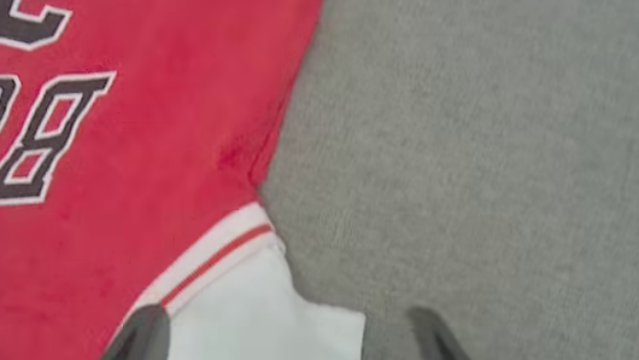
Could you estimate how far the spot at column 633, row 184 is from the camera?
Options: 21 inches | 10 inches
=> 10 inches
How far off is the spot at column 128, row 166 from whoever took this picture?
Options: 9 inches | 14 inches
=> 9 inches
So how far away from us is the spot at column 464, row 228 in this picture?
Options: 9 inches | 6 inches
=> 9 inches
